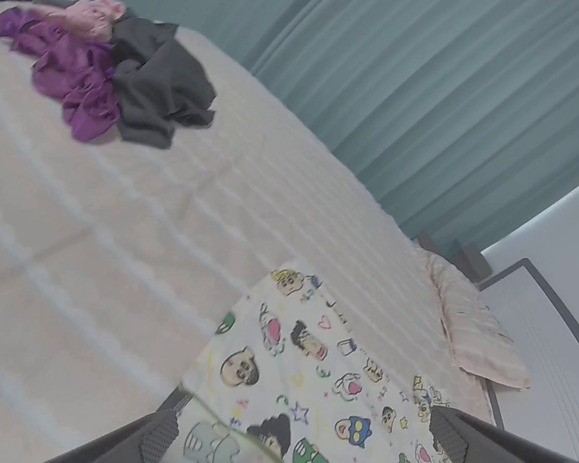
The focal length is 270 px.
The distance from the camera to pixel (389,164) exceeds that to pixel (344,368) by 44.3 inches.
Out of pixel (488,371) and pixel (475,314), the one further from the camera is pixel (475,314).
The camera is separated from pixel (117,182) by 11.8 inches.
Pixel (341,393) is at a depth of 11.9 inches.
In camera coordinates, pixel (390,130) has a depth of 54.4 inches.
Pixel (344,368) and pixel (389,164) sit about 53.1 inches from each other.
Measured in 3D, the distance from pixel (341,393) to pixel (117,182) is 15.2 inches.
